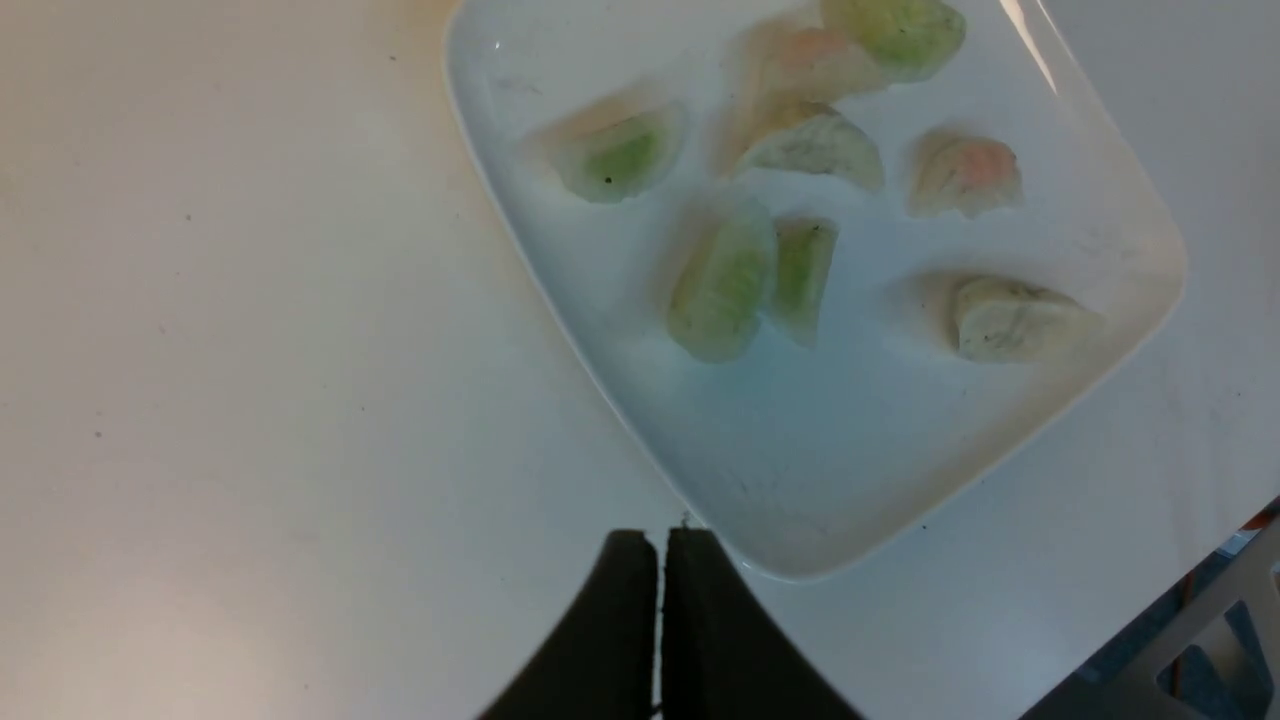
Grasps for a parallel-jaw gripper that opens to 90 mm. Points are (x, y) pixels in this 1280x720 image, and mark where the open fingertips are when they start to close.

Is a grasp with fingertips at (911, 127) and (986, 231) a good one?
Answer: No

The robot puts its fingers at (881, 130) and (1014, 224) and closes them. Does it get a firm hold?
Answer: No

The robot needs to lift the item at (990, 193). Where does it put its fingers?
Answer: [[971, 232], [975, 132]]

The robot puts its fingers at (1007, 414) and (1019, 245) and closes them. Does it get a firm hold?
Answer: Yes

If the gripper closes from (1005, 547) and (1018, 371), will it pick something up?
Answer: No

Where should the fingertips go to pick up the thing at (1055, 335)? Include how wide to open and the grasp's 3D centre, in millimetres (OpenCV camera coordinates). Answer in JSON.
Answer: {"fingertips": [[1013, 396], [1031, 267]], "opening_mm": 52, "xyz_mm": [145, -15, 347]}

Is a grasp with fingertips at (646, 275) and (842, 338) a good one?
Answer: Yes

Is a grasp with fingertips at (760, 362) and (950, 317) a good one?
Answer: No

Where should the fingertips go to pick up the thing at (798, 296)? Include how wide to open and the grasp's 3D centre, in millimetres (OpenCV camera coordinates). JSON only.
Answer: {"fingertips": [[624, 309], [858, 274]], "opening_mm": 90, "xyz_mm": [36, -28, 318]}

